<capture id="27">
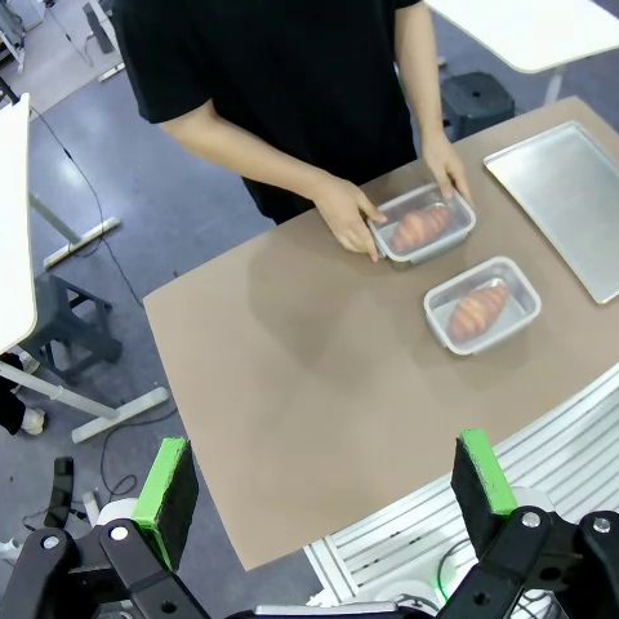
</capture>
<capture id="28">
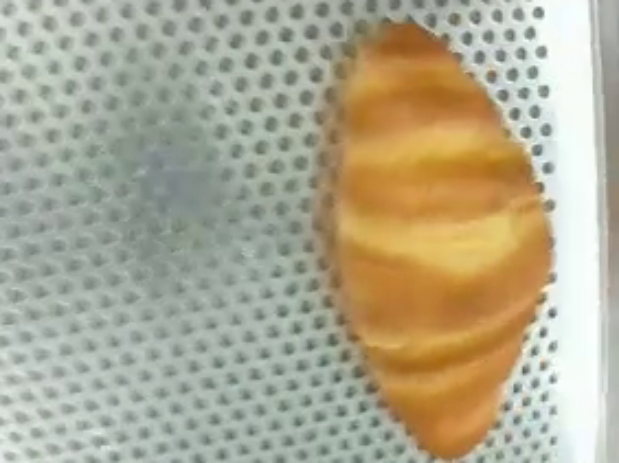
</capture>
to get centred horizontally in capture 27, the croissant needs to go left.
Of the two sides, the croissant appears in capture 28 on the right.
